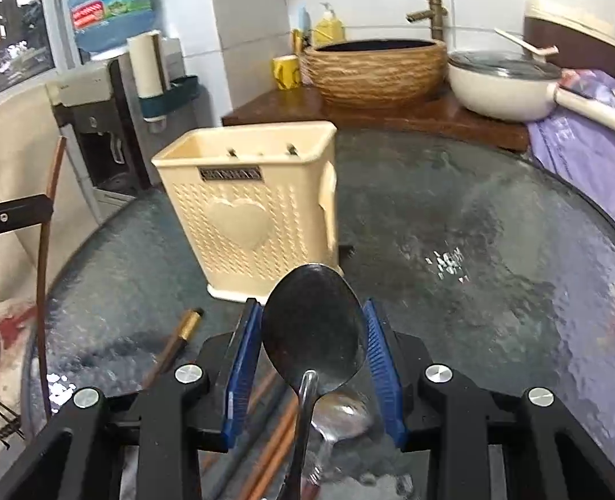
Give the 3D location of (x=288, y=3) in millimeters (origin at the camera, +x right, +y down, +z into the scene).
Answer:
(-74, -887, 1043)

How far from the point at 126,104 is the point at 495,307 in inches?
36.77

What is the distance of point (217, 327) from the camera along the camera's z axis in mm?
325

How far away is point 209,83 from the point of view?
94.1 centimetres

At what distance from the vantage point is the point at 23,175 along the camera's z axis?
81.5 cm

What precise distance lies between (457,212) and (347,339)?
35.7cm

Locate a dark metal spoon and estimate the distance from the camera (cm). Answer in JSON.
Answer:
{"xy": [312, 334], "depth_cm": 12.5}

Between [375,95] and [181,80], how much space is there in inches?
22.32

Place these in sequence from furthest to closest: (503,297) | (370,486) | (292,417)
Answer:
1. (503,297)
2. (292,417)
3. (370,486)

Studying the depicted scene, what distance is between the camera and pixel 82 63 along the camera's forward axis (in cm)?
91.3

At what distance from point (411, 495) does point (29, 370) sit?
0.390 m

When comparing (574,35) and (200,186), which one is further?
(574,35)

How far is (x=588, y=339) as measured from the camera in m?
0.239

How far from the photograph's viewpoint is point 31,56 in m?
0.753

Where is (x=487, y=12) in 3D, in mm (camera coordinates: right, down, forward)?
(560, -717, 793)

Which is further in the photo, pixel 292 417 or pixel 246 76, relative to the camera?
pixel 246 76

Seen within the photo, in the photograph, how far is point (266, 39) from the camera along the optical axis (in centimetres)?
100.6

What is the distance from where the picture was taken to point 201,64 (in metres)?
0.907

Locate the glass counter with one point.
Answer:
(511,259)
